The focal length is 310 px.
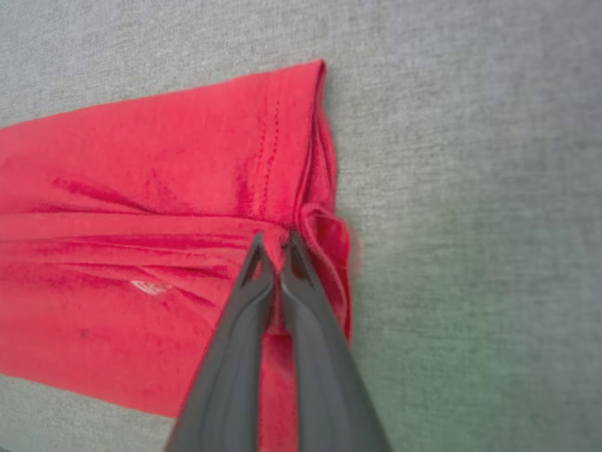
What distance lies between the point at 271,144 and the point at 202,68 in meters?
0.05

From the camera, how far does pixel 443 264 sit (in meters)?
0.10

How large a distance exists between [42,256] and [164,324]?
2.80 inches

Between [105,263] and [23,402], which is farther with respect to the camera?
[23,402]

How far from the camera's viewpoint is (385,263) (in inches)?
4.02

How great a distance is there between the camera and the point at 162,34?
127mm

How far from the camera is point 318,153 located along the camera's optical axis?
0.10 meters

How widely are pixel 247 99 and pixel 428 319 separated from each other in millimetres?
95

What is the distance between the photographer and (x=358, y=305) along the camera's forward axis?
0.10 meters

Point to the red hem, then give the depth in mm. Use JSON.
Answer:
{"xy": [310, 207], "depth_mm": 100}

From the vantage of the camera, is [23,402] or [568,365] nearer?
[568,365]

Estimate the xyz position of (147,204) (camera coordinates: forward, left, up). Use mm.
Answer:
(118, 62, 9)

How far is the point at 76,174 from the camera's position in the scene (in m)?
0.12

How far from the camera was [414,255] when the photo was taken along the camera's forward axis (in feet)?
0.33

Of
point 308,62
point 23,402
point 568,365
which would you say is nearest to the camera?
point 568,365

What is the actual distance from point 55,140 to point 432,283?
6.42 inches

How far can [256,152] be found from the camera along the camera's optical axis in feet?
0.35

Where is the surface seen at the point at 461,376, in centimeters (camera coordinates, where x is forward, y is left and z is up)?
(9.6, -4.9, -4.6)
